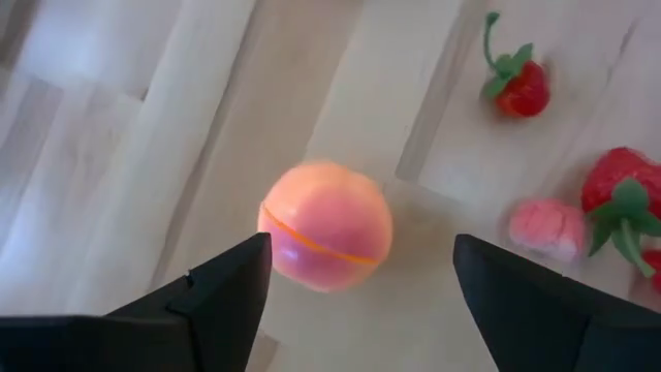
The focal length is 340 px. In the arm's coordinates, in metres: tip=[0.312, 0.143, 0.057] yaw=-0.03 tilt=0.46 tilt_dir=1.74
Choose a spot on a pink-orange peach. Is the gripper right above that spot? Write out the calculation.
Pink-orange peach: at (325, 224)
Where the gripper would land: (365, 243)
Gap right in the image ≈ -0.014 m
Gap up in the image ≈ 0.008 m
Image right, in the arm's axes = (cos(yaw), sin(yaw)) = (cos(-0.03), sin(-0.03)) = (1.000, -0.030)
Image up, in the arm's axes = (-sin(yaw), cos(yaw)) = (0.030, 1.000)
Move = gap right * image right + gap up * image up = -0.014 * (1.000, -0.030) + 0.008 * (0.030, 1.000) = (-0.014, 0.008) m
Goal = tip + move = (0.312, 0.143) + (-0.014, 0.008) = (0.298, 0.151) m
Length of the move = sqrt((-0.014)^2 + 0.008^2) = 0.016 m
Lined up (within 0.02 m)? 0.016 < 0.02, so yes
